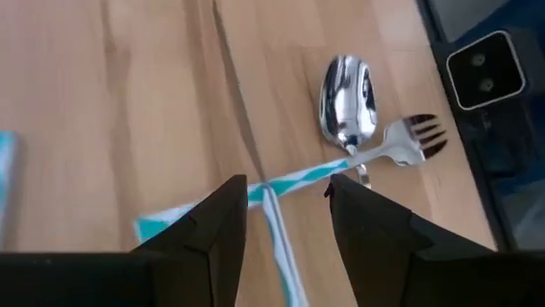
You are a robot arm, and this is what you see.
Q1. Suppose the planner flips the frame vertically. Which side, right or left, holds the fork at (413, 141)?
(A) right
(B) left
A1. A

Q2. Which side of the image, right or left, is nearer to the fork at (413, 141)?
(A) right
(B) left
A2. A

